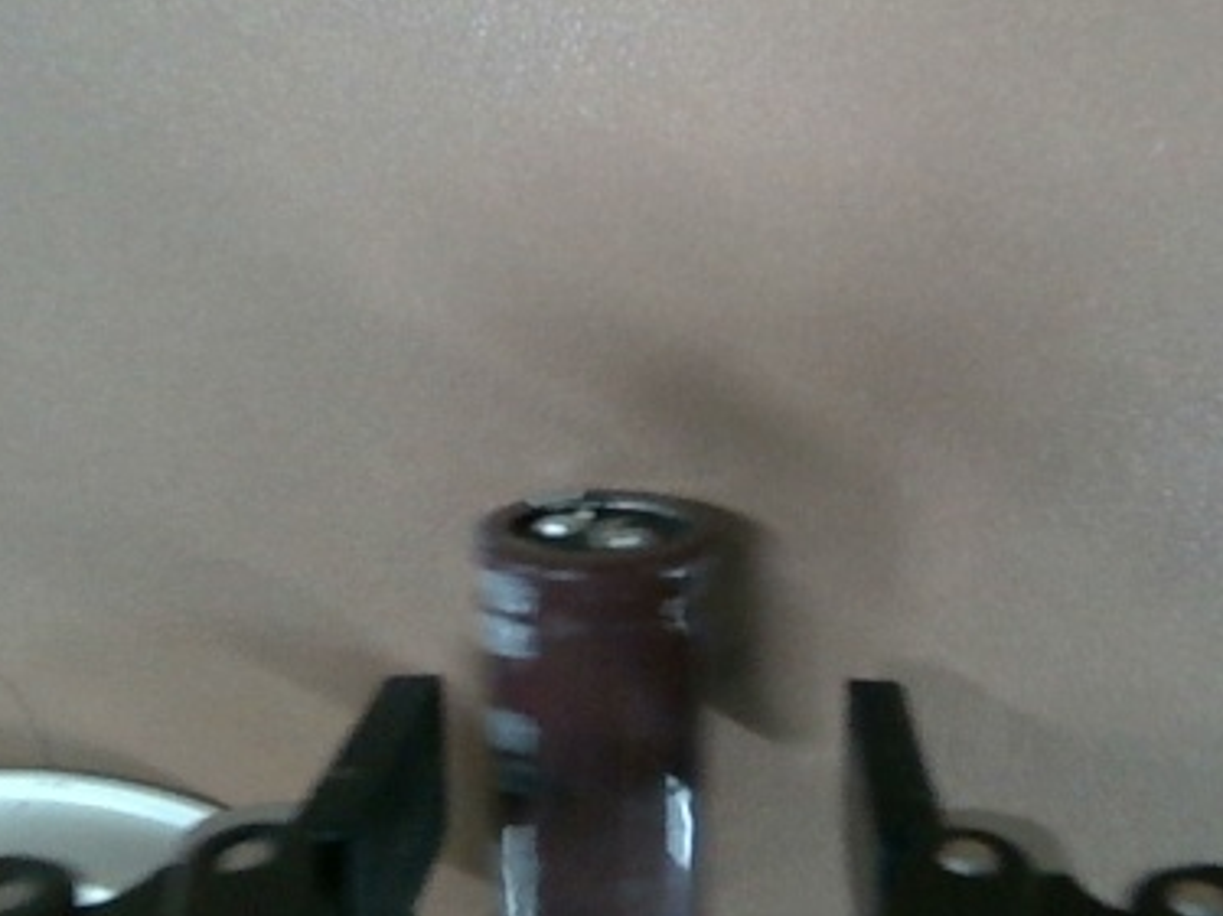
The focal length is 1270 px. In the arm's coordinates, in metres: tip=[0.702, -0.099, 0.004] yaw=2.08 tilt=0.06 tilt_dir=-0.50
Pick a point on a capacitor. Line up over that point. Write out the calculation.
Capacitor: at (595, 885)
Spot straight below the gripper: (639, 788)
Error right in the picture ≈ -0.004 m
Error up in the picture ≈ -0.003 m
Picture right, in the arm's axes = (cos(yaw), sin(yaw)) = (cos(2.08), sin(2.08)) = (-0.487, 0.873)
Picture up, in the arm's axes = (-sin(yaw), cos(yaw)) = (-0.873, -0.487)
Move = error right * picture right + error up * picture up = -0.004 * (-0.487, 0.873) + (-0.003) * (-0.873, -0.487) = (0.005, -0.002) m
Goal = tip + move = (0.702, -0.099) + (0.005, -0.002) = (0.707, -0.101) m
Distance to move = sqrt(0.005^2 + (-0.002)^2) = 0.005 m
Lined up to begin with (within 0.02 m)? 0.005 < 0.02, so yes
